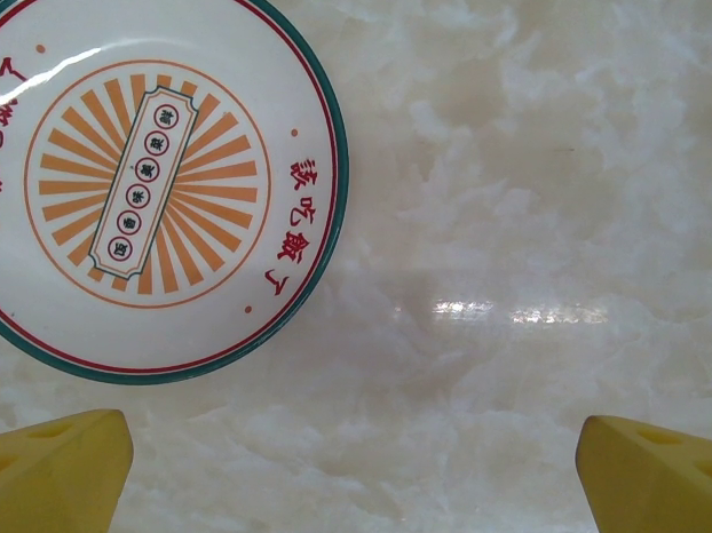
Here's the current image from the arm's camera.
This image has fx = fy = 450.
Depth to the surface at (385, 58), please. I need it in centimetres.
around 23.1 cm
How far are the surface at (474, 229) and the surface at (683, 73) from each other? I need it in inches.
around 5.3 in
